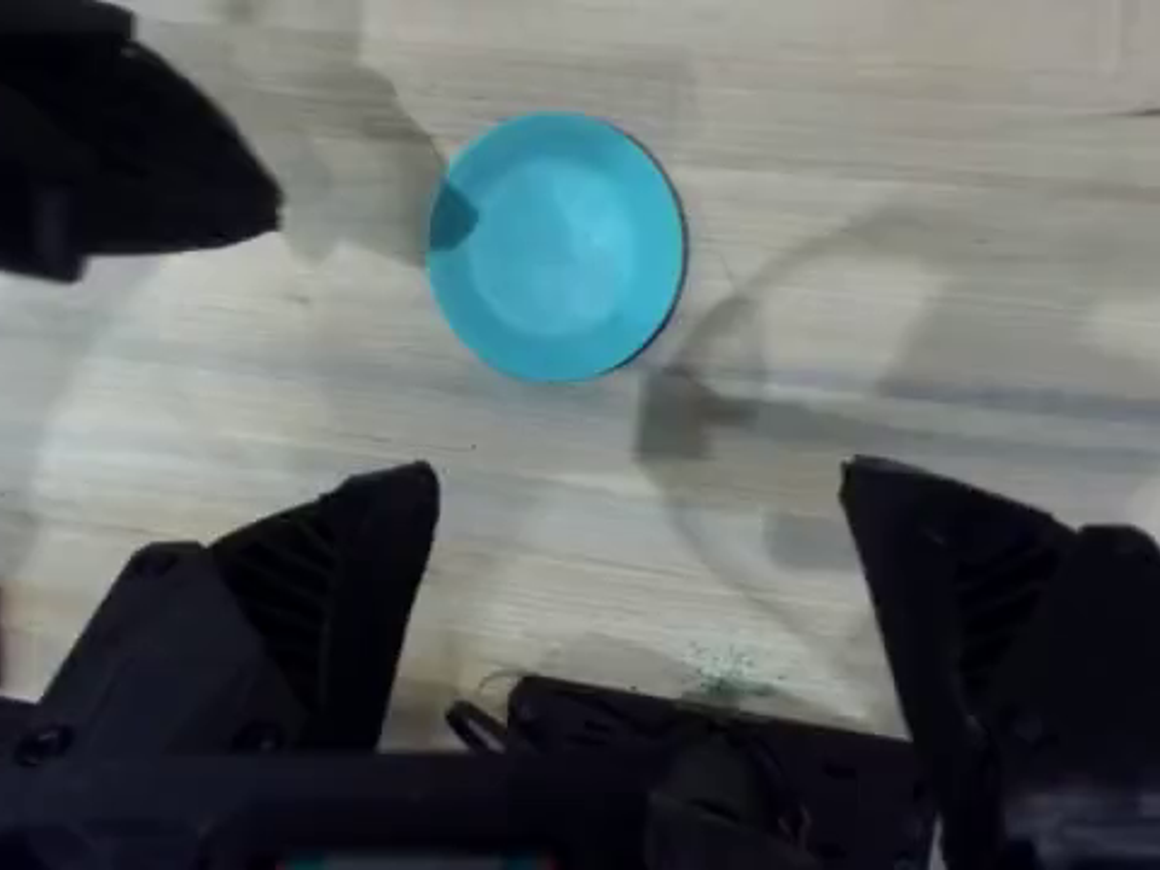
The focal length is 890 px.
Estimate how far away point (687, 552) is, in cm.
40.3
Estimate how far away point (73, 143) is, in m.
0.219
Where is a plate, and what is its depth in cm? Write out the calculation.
Pixel: (557, 245)
Endpoints: (557, 112), (557, 380)
Span in the image = 380 - 112 = 268 px
True span ≈ 11.4 cm
Depth = focal length * true span / span in the image = 890 * 11.4 / 268 = 37.9 cm
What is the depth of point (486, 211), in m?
0.388
